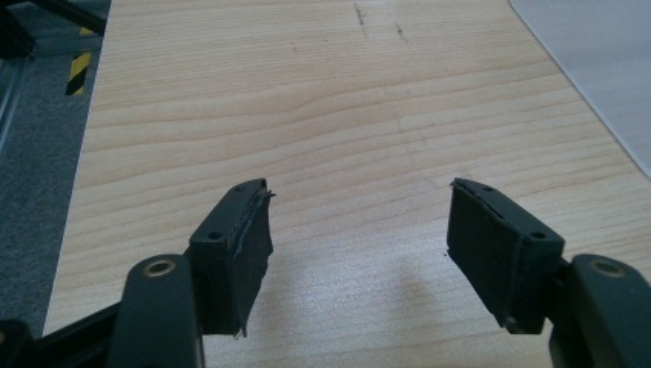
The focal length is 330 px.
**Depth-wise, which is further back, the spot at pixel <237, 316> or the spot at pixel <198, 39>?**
The spot at pixel <198, 39>

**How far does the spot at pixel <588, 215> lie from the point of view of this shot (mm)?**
Approximately 131 mm

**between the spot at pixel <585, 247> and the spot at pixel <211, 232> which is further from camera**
The spot at pixel <585, 247>

